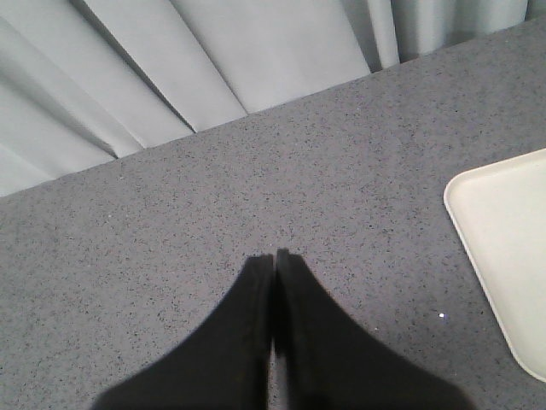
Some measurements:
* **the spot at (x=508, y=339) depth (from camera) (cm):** 37.1
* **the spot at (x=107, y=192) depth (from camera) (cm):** 65.2
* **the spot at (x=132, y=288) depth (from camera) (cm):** 54.2
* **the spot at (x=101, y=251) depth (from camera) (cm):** 59.3
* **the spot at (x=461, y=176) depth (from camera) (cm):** 46.6
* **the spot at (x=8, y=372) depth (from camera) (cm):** 53.5
